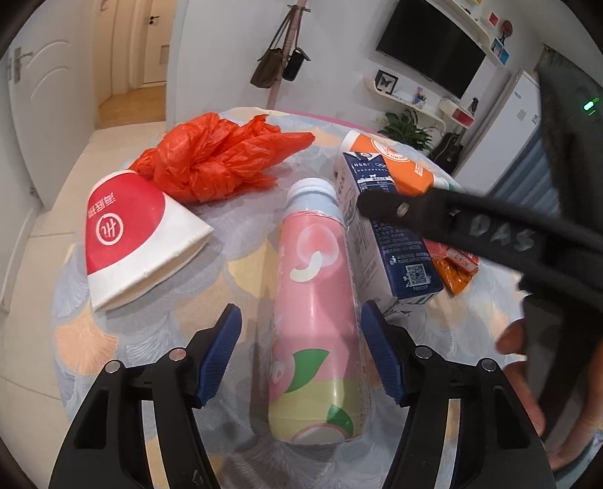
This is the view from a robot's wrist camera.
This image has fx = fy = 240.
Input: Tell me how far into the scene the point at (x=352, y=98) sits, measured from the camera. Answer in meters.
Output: 1.561 meters
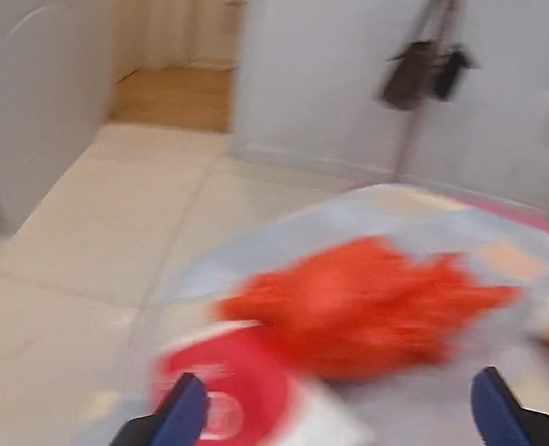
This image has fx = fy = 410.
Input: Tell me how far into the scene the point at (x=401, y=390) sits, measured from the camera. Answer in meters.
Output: 0.209 meters
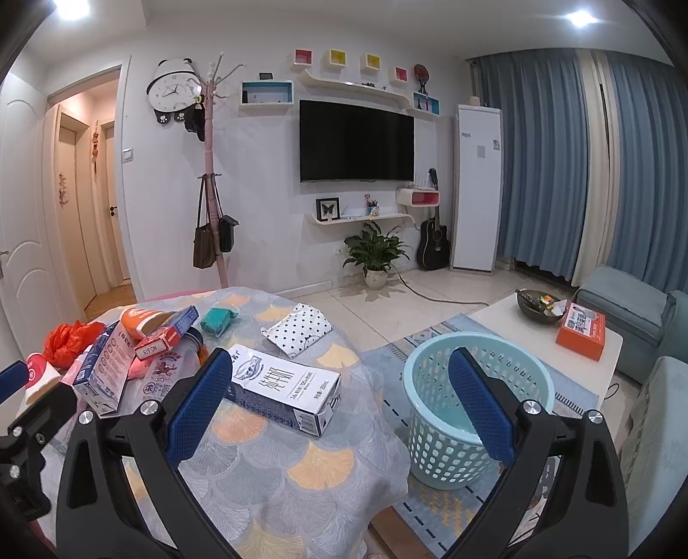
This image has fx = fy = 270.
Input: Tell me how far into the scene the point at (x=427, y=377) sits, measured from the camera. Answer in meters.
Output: 0.471 meters
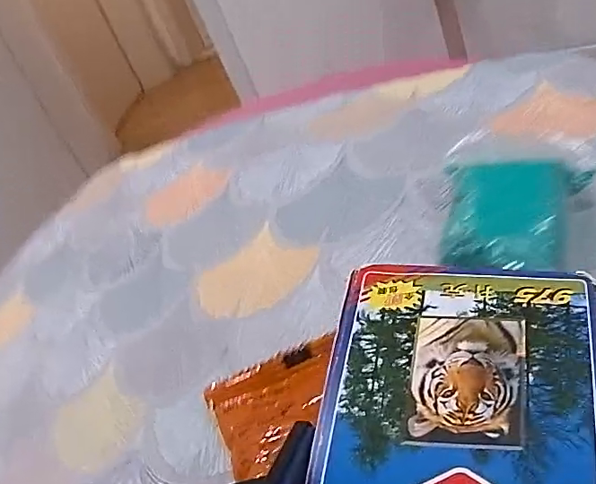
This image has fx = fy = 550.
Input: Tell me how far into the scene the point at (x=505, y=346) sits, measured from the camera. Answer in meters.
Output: 0.106 meters
